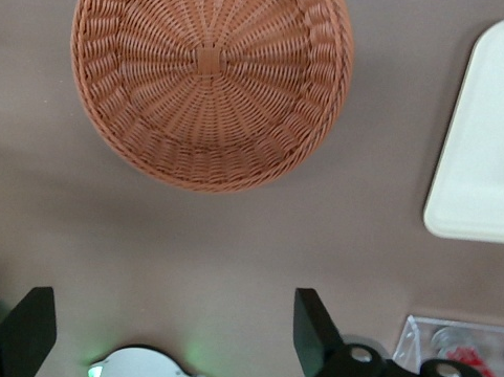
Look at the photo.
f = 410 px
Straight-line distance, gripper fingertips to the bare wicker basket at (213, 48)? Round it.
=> 14 in
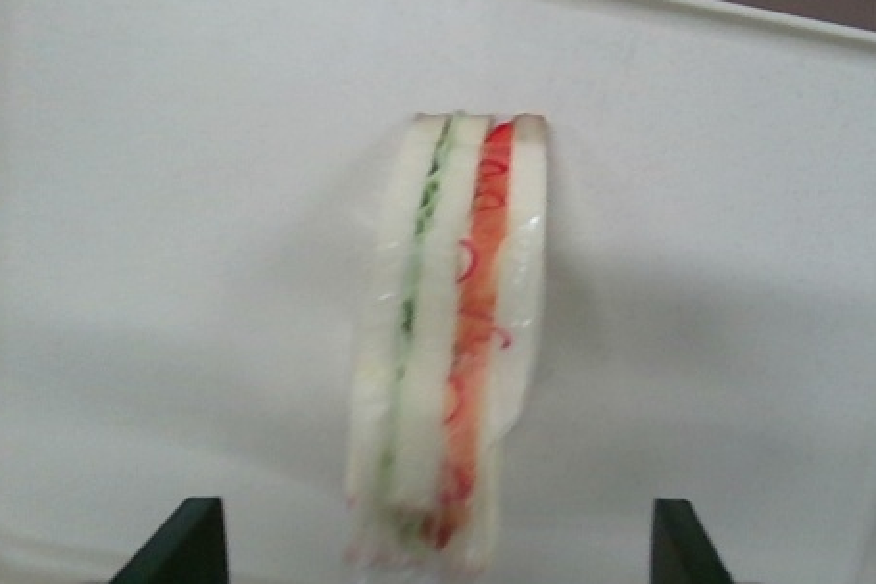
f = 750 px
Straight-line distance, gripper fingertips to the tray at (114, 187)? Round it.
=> 7 in
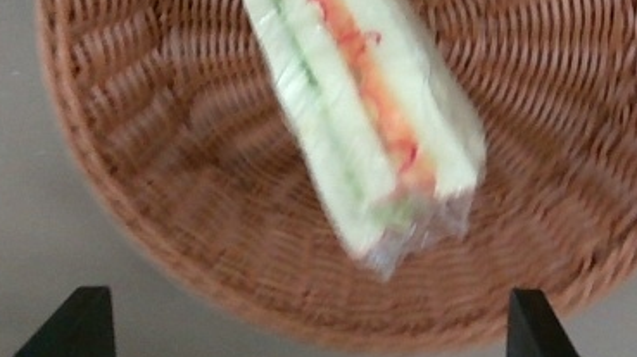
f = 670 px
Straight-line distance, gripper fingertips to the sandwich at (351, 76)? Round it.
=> 3 in
